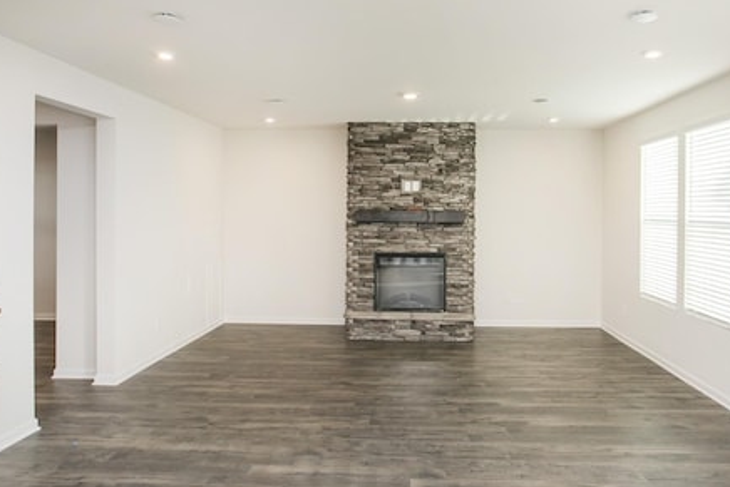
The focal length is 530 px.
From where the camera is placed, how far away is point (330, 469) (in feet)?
10.5

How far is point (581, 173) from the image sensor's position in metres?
6.69

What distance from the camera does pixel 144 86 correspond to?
4634mm

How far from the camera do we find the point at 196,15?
290cm

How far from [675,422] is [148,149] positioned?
502 cm

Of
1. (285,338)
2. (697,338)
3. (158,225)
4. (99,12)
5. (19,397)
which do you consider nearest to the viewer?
(99,12)

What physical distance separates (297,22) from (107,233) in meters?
2.76

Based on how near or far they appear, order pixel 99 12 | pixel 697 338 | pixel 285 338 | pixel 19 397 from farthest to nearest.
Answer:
pixel 285 338
pixel 697 338
pixel 19 397
pixel 99 12

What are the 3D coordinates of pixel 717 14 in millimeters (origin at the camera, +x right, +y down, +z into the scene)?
(1881, -1223, 2621)

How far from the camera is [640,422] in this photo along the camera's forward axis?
12.3 ft

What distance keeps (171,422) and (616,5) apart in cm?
388

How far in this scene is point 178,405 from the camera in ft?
14.0

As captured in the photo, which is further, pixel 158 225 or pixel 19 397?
pixel 158 225

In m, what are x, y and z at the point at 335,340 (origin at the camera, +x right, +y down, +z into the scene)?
(-0.32, 1.12, 6.32)

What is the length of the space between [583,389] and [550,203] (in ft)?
9.66

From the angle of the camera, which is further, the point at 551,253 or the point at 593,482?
the point at 551,253

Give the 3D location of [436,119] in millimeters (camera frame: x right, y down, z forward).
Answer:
(839, -1453, 6062)

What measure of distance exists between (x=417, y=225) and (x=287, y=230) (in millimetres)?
1803

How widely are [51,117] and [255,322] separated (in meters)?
3.46

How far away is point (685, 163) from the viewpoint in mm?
4605

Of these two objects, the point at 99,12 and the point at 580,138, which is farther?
the point at 580,138

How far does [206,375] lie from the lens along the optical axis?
5.00 meters

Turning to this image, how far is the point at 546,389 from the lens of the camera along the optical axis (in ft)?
14.7
